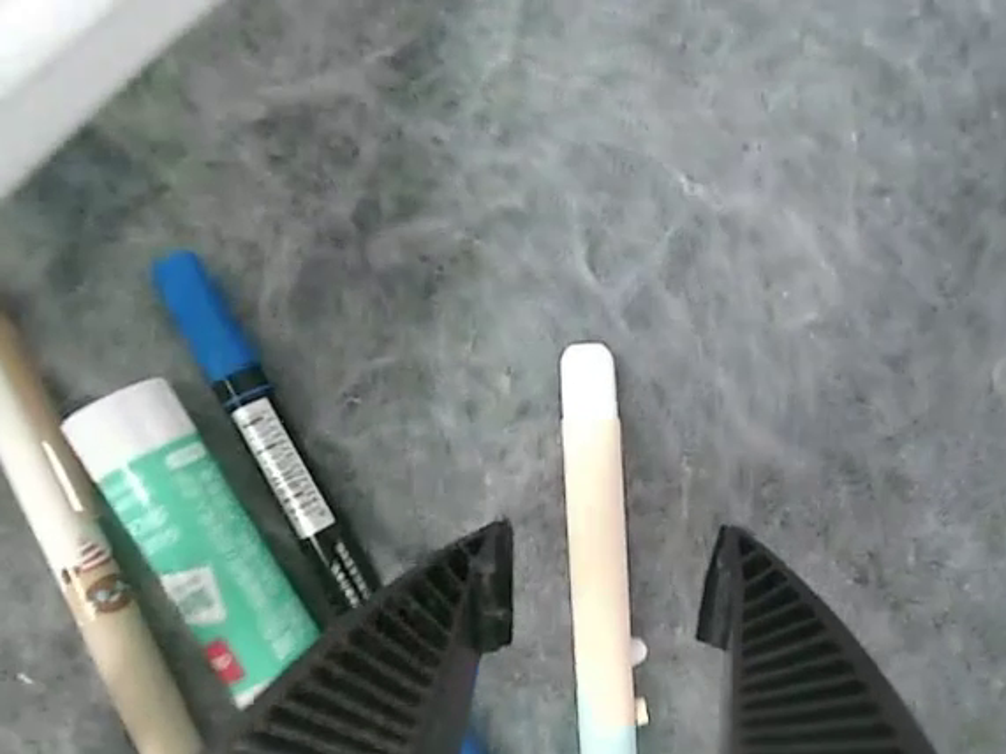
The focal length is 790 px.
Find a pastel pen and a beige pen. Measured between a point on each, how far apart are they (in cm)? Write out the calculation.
Pastel pen: pixel (594, 513), depth ≈ 16.6 cm
Beige pen: pixel (78, 580), depth ≈ 15.8 cm
Gap in the image plane ≈ 10.3 cm
Depth gap = 16.6 − 15.8 = 0.8 cm
Straight-line distance = √(gap in the image plane² + depth gap²) = √(10.3² + 0.8²) = 10.3 cm
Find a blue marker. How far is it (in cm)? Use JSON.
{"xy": [247, 423], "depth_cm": 15.9}
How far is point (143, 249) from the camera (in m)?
0.163
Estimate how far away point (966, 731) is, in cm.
18.6
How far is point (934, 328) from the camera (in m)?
0.179
